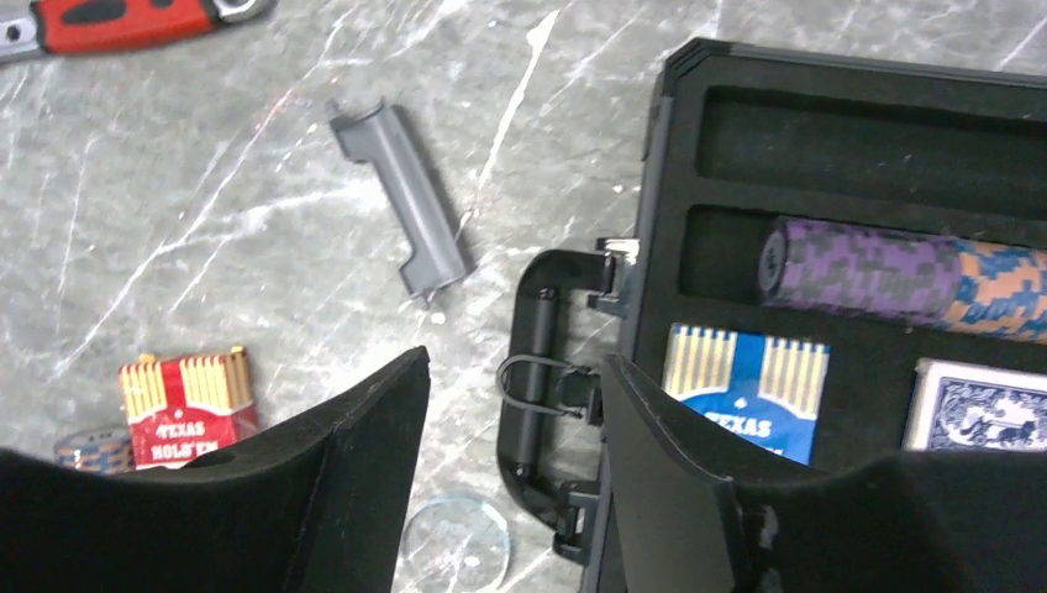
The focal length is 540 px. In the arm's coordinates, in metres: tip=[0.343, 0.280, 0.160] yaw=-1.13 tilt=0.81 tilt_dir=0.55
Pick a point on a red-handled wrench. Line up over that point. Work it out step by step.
Red-handled wrench: at (63, 27)
Going straight down, the gripper lands at: (552, 315)
Error right in the picture ≈ -0.269 m
Error up in the picture ≈ 0.157 m
Picture right, in the arm's axes = (cos(yaw), sin(yaw)) = (cos(-1.13), sin(-1.13)) = (0.427, -0.904)
Picture up, in the arm's axes = (-sin(yaw), cos(yaw)) = (0.904, 0.427)
Move = error right × picture right + error up × picture up = -0.269 × (0.427, -0.904) + 0.157 × (0.904, 0.427) = (0.027, 0.310) m
Goal = tip + move = (0.343, 0.280) + (0.027, 0.310) = (0.370, 0.590) m
Length of the move = √(0.027² + 0.310²) = 0.311 m
Already lined up (within 0.02 m)? 0.311 ≥ 0.02, so no
